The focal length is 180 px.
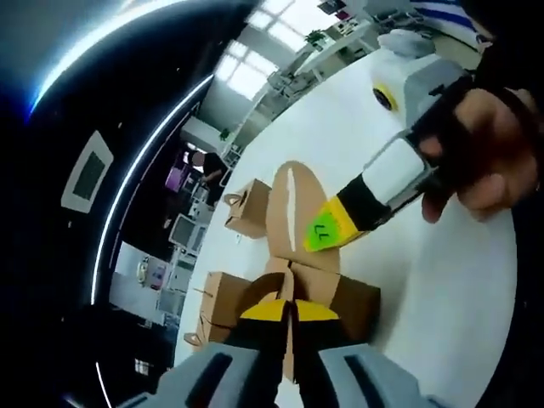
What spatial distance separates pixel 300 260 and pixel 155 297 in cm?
529.0

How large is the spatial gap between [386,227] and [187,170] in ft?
10.73

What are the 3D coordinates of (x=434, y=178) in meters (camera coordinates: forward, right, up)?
(0.067, 0.076, 0.020)

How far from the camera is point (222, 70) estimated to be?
3.64 meters

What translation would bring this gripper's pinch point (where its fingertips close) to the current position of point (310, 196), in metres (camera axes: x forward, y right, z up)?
(0.012, 0.022, 0.067)

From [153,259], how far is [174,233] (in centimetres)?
164.7

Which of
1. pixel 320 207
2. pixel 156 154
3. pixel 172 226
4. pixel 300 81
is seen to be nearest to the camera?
pixel 320 207

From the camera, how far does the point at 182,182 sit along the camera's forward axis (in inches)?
110.35

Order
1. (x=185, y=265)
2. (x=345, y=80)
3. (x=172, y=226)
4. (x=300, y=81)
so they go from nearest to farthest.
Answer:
(x=345, y=80)
(x=172, y=226)
(x=185, y=265)
(x=300, y=81)

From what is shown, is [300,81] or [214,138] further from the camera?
[214,138]

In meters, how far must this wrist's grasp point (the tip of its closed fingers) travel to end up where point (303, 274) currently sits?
0.02

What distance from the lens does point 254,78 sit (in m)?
3.83

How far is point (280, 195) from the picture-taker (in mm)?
156

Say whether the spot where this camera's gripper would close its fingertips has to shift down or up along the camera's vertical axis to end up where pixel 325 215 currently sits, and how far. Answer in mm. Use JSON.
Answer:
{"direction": "up", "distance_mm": 52}

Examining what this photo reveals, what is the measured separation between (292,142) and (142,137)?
13.178 feet

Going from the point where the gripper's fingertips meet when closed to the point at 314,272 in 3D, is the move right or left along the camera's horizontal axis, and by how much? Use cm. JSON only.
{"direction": "right", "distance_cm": 2.4}

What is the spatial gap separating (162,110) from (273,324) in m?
4.67

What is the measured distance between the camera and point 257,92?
4226mm

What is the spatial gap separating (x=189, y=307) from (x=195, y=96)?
590.4 centimetres

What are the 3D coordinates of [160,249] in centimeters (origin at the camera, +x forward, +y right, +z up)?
(388.3, -334.0, -83.8)

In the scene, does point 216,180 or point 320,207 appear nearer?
point 320,207

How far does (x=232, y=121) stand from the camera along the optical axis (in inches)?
209.17

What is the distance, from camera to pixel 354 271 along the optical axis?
194 mm

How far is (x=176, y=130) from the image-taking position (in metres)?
4.42

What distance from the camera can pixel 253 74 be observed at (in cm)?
370.0

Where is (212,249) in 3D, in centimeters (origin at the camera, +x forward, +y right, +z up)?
(73.4, -32.3, -13.8)

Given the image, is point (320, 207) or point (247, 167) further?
point (247, 167)
